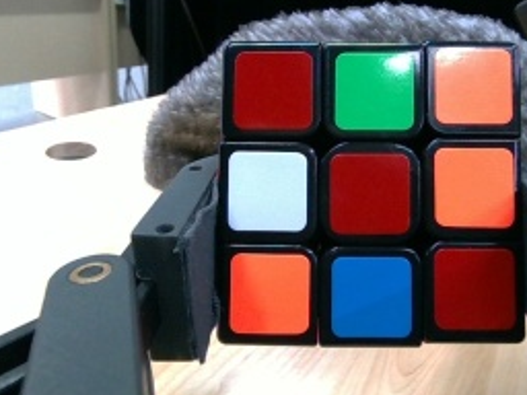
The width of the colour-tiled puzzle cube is 6.0 centimetres.
